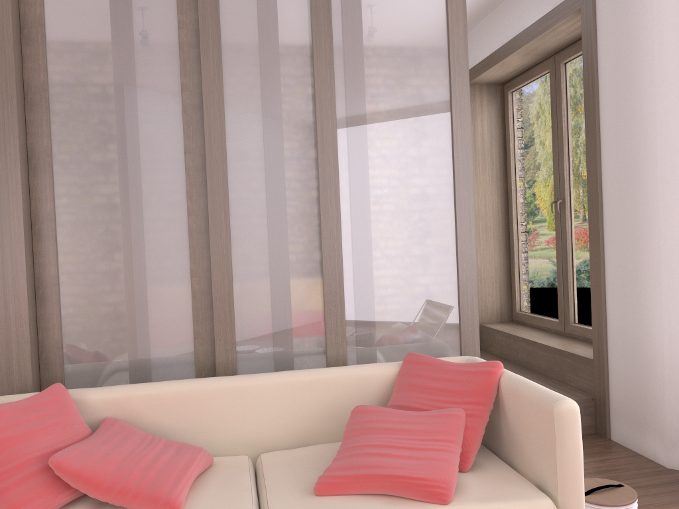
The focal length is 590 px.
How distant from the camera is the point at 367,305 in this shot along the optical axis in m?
2.93

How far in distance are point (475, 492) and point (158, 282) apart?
5.60 ft

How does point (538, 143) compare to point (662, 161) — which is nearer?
point (662, 161)

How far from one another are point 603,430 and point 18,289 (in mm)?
3454

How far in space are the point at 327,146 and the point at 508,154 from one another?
3.17m

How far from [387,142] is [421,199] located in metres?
0.33

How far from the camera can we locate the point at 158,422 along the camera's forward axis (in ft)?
8.22

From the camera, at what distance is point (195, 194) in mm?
2849

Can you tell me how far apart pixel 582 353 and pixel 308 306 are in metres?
2.20

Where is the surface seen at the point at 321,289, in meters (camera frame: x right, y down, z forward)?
(-0.09, 0.17, 2.94)

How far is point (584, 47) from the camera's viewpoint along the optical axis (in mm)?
3754

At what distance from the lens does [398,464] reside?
2.05 meters

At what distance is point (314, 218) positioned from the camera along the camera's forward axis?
9.61ft

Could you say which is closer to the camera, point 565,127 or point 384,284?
point 384,284

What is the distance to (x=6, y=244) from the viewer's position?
2.60 meters

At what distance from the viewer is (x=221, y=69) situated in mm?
2820

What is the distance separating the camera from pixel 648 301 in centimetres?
333

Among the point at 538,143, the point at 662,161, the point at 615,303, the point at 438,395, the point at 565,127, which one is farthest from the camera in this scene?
the point at 538,143

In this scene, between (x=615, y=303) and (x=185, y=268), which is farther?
(x=615, y=303)

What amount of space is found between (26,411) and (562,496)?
1.95 m

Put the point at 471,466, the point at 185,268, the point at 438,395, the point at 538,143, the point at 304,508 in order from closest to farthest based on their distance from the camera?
the point at 304,508 → the point at 471,466 → the point at 438,395 → the point at 185,268 → the point at 538,143

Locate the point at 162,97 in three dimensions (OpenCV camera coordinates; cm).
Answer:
(-85, -75, 282)

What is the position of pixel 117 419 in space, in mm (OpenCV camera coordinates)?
(-920, 683, 2439)
